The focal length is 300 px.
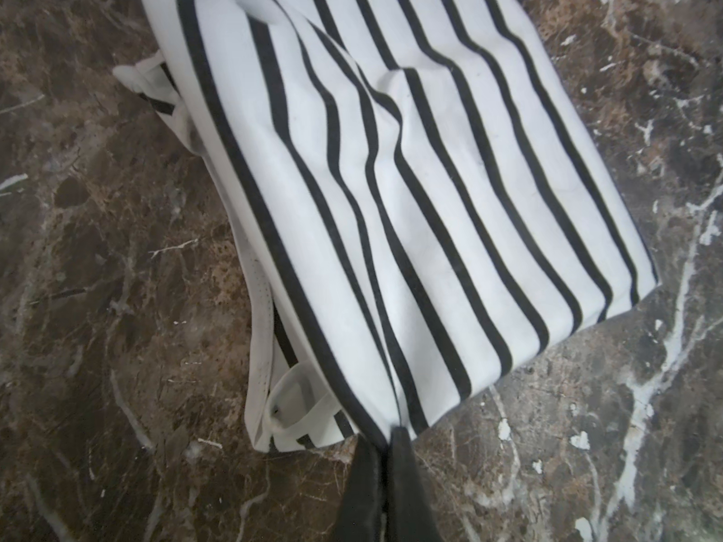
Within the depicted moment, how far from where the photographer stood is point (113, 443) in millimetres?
157

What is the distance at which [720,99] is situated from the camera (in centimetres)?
16.2

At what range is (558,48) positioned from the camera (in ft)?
0.555

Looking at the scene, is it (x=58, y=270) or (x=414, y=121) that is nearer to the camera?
(x=414, y=121)

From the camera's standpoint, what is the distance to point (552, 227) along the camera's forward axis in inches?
5.42

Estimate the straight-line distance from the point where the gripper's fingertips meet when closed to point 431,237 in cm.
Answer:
8.2

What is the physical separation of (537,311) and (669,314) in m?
0.087

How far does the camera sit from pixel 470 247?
0.449 feet

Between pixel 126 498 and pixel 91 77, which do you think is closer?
pixel 126 498

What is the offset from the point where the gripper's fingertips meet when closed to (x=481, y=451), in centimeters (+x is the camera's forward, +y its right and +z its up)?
(5.3, 5.3, -3.4)

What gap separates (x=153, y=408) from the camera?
0.158 m

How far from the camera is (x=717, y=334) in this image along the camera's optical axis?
0.149m

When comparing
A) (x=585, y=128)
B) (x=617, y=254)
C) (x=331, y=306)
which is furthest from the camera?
(x=585, y=128)

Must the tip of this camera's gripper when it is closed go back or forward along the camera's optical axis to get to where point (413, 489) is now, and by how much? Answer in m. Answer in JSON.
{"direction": "back", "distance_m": 0.027}

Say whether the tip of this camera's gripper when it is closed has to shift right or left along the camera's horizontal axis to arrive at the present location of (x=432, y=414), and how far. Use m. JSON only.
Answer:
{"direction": "right", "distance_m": 0.025}

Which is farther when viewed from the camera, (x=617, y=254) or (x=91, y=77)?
(x=91, y=77)

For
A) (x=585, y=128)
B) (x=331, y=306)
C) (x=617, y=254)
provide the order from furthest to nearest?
(x=585, y=128) → (x=617, y=254) → (x=331, y=306)

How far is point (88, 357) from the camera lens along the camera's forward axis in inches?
6.36

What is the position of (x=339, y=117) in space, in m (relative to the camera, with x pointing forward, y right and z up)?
(0.122, -0.008, 0.057)

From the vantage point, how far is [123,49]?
18.0 cm

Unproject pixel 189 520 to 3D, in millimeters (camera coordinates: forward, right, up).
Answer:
(151, -81, -111)

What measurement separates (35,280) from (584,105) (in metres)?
0.307

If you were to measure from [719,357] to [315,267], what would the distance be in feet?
0.711

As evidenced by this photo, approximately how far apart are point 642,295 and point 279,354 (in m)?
0.192

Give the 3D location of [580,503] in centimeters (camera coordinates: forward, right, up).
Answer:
(14.3, 10.9, -10.9)

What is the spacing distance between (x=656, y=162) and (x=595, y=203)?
0.206 ft

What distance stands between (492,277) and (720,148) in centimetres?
16.3
